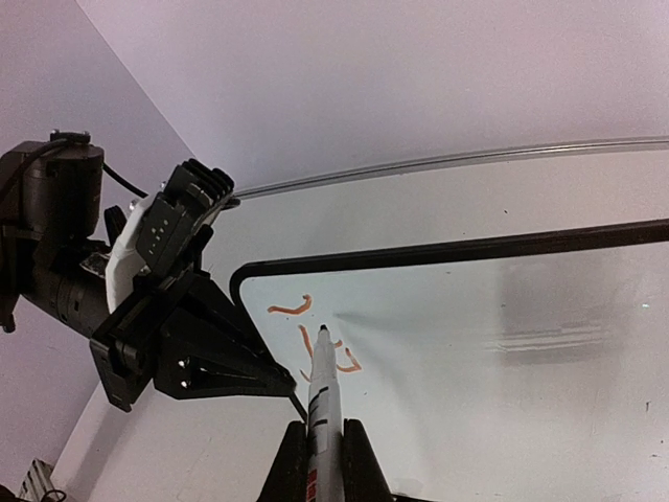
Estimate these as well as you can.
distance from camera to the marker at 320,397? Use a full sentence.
The z-distance from the camera to the marker at 320,397 is 10.0 centimetres.

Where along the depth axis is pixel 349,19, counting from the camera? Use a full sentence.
Looking through the camera, pixel 349,19 is about 43.0 centimetres away.

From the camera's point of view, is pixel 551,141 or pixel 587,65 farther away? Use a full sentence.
Between pixel 587,65 and pixel 551,141, the more distant from the lens is pixel 551,141.

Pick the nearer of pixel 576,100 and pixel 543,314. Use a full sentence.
When pixel 576,100 and pixel 543,314 are compared by distance to the camera, the closer is pixel 543,314.

